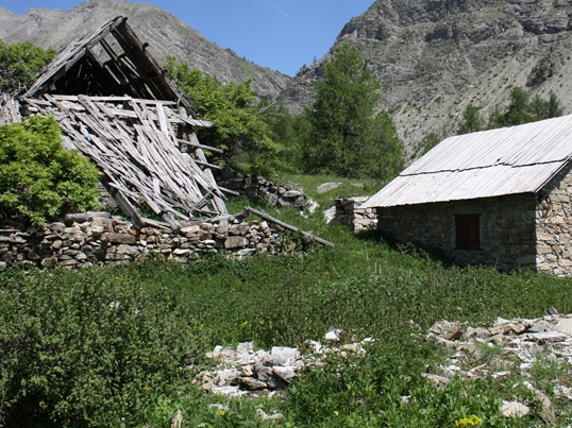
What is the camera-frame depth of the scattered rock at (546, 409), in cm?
530.1
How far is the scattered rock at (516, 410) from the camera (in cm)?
527.9
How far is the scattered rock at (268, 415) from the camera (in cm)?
577.7
